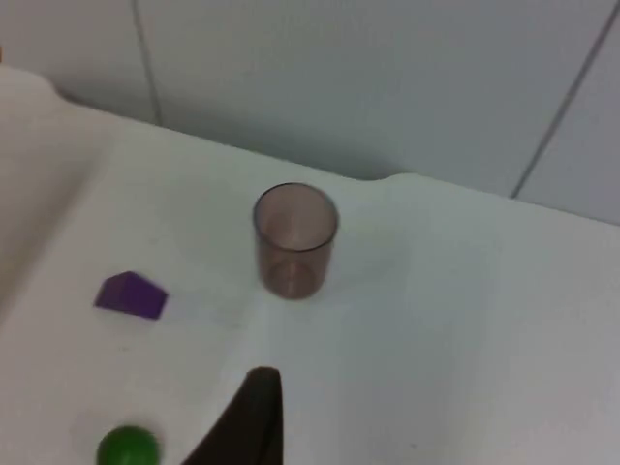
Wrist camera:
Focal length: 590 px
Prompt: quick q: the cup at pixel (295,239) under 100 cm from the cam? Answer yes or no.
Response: Yes.

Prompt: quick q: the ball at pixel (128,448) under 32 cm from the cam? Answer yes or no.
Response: No.

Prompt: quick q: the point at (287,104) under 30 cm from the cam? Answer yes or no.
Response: No.

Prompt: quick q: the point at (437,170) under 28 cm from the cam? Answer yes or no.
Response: No.

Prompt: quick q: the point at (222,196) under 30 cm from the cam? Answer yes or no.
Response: No.

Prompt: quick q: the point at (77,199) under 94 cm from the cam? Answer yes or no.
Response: Yes.

